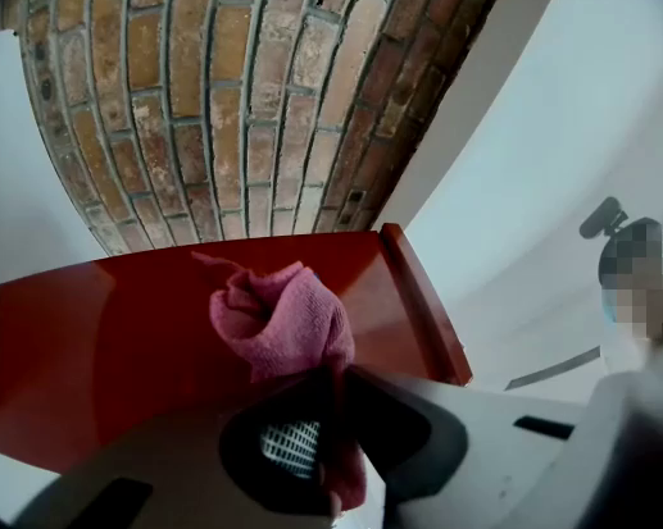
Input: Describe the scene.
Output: A gripper with black fingers is at a bunched pink cloth on a glossy red surface. Behind it is a brick wall section between pale walls. A person with a blurred face is partly visible at the right edge.
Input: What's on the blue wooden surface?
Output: The glossy surface is red rather than blue, and a pink cloth is on it.
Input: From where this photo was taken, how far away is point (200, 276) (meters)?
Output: about 0.14 meters
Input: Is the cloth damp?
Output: I can't tell from the photo whether the cloth is damp.
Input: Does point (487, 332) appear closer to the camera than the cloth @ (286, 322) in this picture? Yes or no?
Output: no
